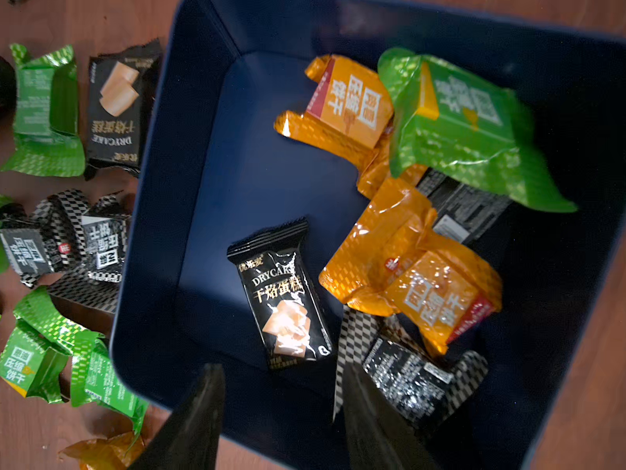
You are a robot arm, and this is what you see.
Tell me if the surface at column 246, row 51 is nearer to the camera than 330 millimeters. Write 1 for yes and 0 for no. 1
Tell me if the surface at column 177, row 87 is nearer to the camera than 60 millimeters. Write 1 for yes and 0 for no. 0
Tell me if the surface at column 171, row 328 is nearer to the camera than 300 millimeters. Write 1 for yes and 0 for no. 1
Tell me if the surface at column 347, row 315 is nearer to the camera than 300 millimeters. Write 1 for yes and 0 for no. 1
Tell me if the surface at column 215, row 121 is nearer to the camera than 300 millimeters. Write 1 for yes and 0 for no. 1
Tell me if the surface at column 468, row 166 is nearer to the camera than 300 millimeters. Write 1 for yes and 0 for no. 1
